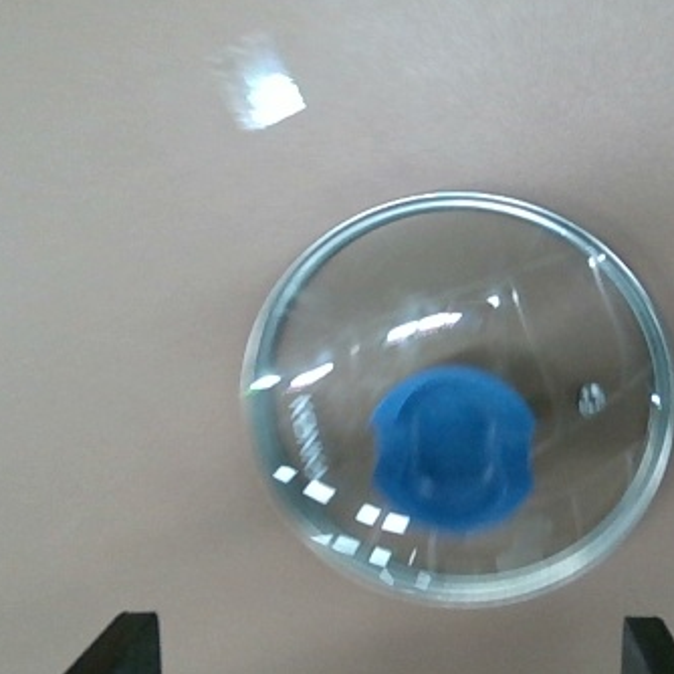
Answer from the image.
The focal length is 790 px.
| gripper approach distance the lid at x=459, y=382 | 10.8 cm. |
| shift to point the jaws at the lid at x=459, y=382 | 1.5 cm to the right, 3.7 cm up. |
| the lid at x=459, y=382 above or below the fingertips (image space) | Above. |
